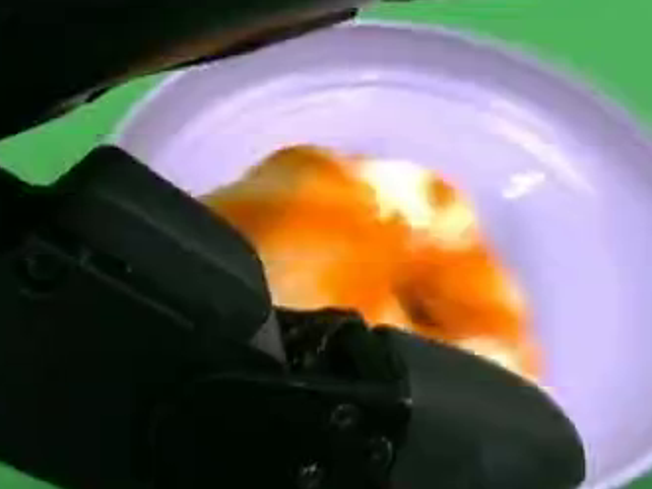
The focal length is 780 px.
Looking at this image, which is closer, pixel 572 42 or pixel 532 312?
pixel 532 312

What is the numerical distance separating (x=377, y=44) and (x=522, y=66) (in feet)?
0.20

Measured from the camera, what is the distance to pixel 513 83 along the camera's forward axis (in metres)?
0.31

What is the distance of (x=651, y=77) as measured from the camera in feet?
1.18

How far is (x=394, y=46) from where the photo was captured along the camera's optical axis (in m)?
0.32

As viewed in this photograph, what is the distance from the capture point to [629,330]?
241 millimetres

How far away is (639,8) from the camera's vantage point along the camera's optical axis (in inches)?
16.10

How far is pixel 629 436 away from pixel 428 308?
66 millimetres

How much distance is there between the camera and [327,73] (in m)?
0.31

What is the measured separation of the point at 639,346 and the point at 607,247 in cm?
4.4

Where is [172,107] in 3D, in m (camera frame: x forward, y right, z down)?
(0.270, -0.052, -0.047)

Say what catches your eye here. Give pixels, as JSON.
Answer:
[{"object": "bread", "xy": [363, 249]}]

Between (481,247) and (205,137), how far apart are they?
105mm

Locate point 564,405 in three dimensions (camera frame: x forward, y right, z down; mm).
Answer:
(223, 69, 47)

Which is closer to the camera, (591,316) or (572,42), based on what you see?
(591,316)

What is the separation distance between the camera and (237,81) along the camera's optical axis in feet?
0.95

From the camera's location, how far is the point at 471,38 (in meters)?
0.32
